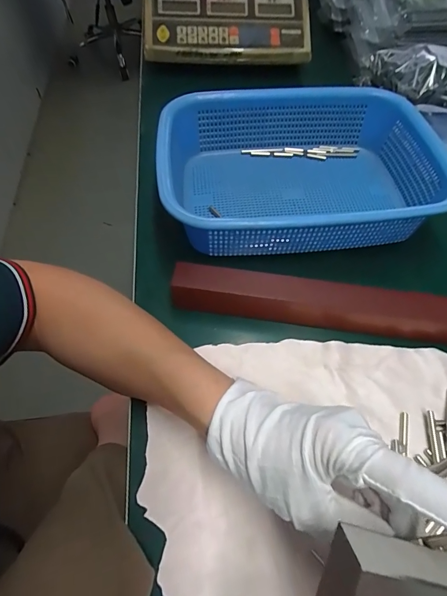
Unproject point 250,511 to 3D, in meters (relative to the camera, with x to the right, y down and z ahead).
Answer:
(0.019, 0.144, 0.242)

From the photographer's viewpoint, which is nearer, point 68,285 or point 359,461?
point 359,461

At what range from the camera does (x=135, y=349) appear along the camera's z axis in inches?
9.84

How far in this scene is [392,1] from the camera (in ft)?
1.576

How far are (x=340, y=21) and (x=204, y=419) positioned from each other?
70.0 centimetres

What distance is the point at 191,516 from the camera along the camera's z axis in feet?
0.788

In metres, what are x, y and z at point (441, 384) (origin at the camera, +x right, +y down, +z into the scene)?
(0.183, 0.072, 0.283)

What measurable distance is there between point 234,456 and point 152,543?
0.086m

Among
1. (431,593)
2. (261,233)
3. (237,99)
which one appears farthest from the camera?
(237,99)

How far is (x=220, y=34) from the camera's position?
1.641 ft

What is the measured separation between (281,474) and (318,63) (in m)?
0.779

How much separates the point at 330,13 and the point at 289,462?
2.379 ft

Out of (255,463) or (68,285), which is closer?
(255,463)

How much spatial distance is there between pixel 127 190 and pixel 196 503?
1.505 m

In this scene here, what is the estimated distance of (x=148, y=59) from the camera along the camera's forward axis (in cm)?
50.3

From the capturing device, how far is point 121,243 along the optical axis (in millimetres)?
1664

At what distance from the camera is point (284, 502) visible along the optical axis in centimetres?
18.6

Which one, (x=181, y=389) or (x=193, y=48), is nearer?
(x=181, y=389)

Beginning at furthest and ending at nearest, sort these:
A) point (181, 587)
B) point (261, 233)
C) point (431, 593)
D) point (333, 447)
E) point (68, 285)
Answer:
point (261, 233) → point (68, 285) → point (181, 587) → point (333, 447) → point (431, 593)

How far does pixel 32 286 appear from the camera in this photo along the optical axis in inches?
10.68

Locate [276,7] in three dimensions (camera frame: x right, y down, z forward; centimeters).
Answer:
(8.3, -46.1, 50.9)

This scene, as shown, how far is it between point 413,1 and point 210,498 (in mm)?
660

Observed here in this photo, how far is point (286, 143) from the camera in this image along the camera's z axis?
17.18 inches
